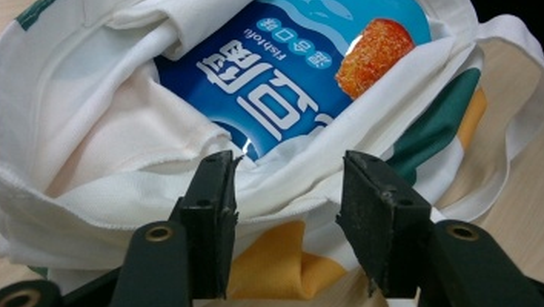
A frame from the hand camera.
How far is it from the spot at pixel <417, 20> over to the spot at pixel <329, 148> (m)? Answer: 0.159 meters
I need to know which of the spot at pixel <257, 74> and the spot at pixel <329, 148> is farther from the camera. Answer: The spot at pixel <257, 74>
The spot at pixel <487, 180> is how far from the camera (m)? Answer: 0.294 meters
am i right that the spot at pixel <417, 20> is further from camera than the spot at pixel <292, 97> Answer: Yes
